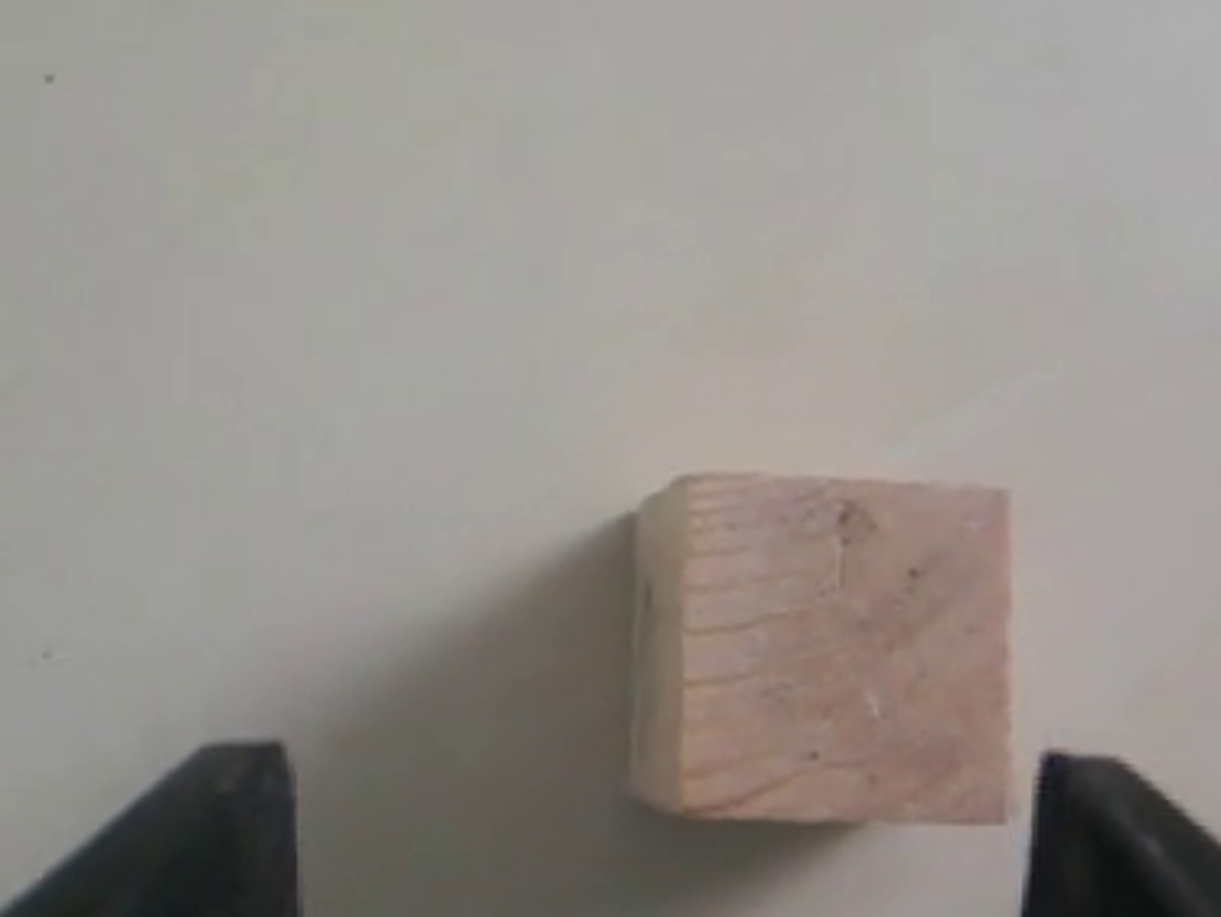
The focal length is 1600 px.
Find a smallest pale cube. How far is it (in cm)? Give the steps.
Position in the image: (824, 618)
Edges: (638, 647), (1010, 647)
Apparent size = 1010 - 638 = 372 px
Physical size ≈ 4.5 cm
Distance from the camera = focal length × physical size / apparent size = 1600 × 4.5 / 372 = 19.4 cm
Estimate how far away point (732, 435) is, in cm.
22.3
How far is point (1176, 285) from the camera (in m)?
0.237
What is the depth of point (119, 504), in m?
0.208
